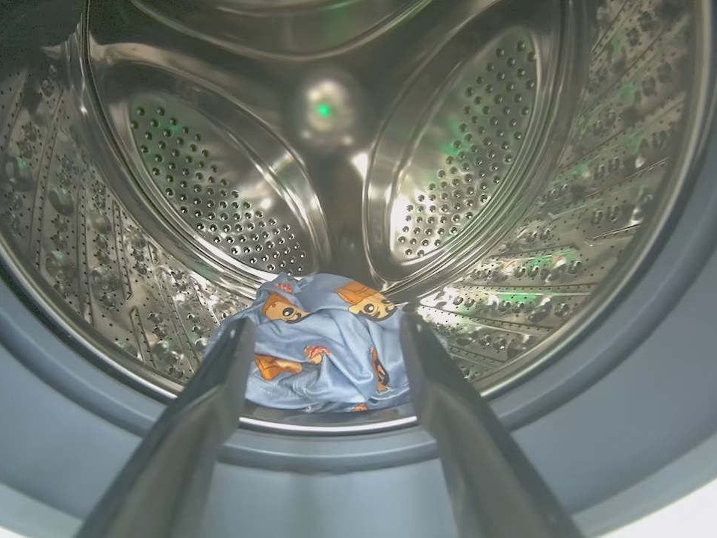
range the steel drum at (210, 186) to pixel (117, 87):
13.9 cm
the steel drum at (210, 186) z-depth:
44.2 cm
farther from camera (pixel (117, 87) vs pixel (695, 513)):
Pixel (117, 87)
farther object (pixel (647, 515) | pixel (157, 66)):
Pixel (157, 66)
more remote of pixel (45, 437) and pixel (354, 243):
Pixel (354, 243)
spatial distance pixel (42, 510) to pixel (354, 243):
39.2 cm
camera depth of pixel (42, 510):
12.5 cm
